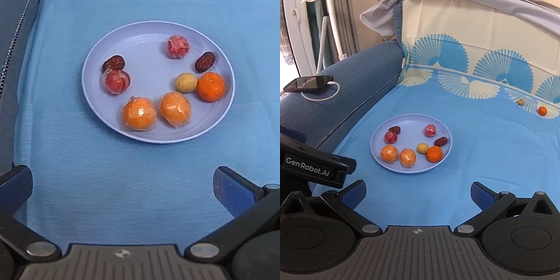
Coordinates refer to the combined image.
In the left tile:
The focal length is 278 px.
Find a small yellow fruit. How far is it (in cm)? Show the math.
Location: (186, 82)
Edge pixels: (174, 82), (197, 82)
Apparent size = 197 − 174 = 23 px
Physical size ≈ 3.0 cm
Distance = focal length × physical size ÷ apparent size = 278 × 3.0 ÷ 23 = 36.3 cm
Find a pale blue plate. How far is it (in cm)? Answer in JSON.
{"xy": [151, 130], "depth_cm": 33.1}
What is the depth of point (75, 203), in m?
0.287
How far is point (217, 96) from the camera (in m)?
0.340
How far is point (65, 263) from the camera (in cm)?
5.4
